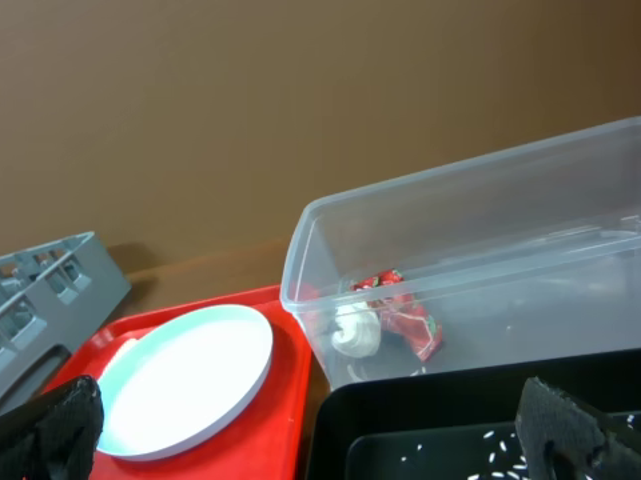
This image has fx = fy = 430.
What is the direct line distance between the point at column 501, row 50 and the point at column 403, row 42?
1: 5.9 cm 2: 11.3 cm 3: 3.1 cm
2
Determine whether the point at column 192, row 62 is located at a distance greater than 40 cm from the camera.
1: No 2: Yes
2
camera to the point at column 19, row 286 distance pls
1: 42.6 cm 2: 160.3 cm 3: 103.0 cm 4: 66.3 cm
4
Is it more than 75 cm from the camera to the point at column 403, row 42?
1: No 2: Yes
1
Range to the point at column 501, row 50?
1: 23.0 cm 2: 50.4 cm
2
